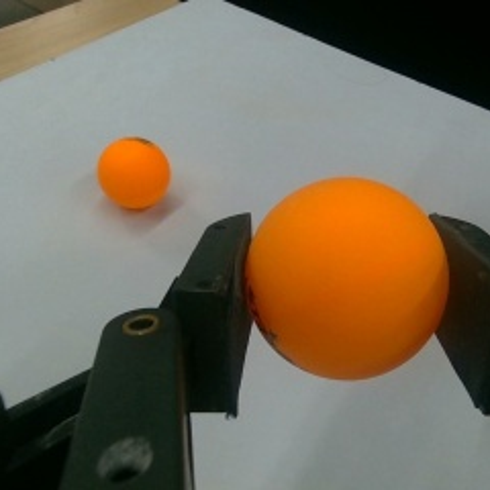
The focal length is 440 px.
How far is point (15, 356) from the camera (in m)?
0.20
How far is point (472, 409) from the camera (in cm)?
21.6
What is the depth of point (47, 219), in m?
0.25
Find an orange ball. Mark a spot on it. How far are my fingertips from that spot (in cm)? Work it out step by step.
Where the fingertips would meet: at (333, 253), depth ≈ 11.2 cm
Orange ball: at (133, 170), depth ≈ 24.1 cm
Forward = object depth − fingertip depth = 24.1 − 11.2 = 12.9 cm
Right of the fingertips ≈ -9.7 cm
Down from the fingertips ≈ -4.3 cm
Distance = √(forward² + right² + down²) = √(12.9² + (-9.7)² + (-4.3)²) = 16.7 cm
